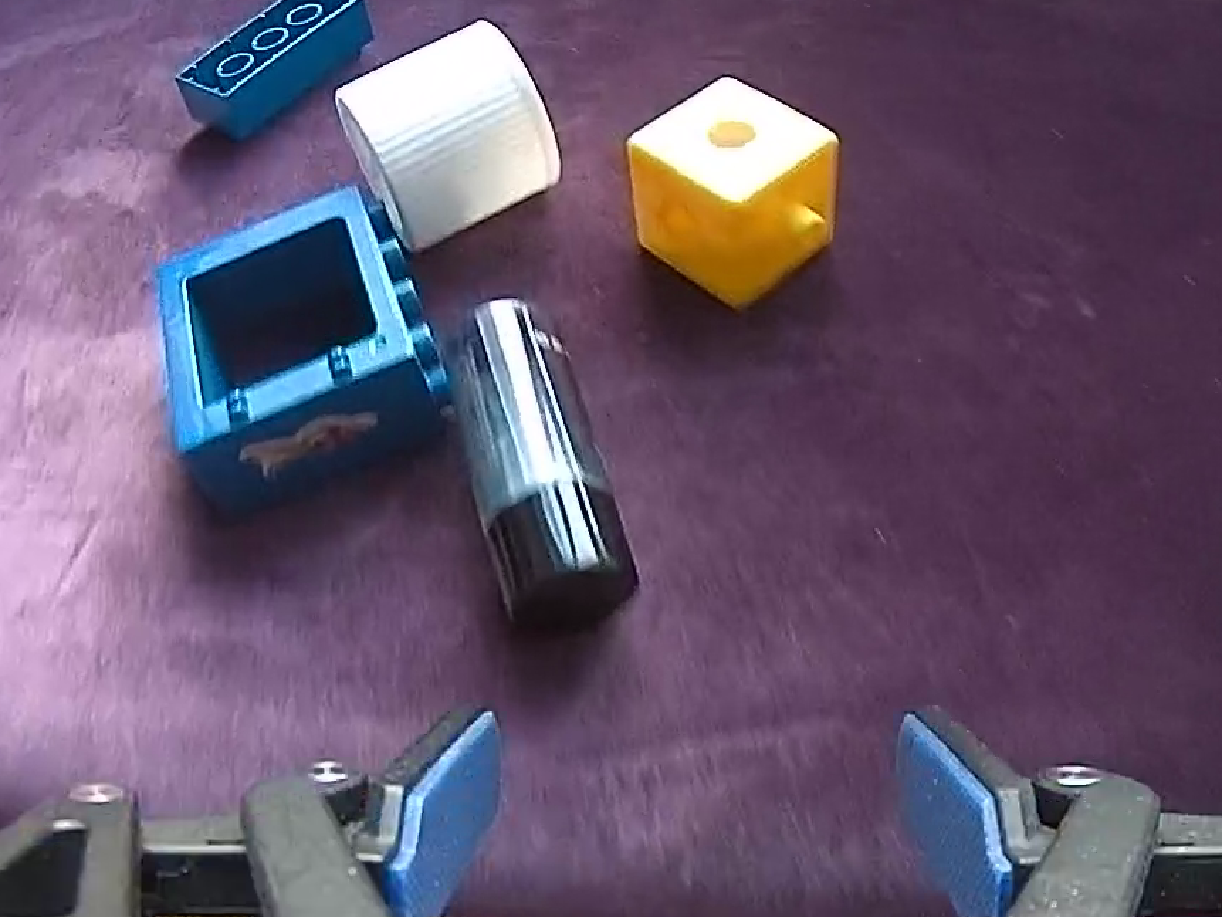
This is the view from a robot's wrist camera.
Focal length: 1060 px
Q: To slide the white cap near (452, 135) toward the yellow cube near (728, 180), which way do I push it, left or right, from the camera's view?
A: Right
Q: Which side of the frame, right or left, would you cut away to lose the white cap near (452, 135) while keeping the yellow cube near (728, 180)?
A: Left
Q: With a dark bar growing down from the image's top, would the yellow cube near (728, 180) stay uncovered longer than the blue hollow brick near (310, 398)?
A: No
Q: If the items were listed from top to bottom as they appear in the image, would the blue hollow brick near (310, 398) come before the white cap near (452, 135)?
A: No
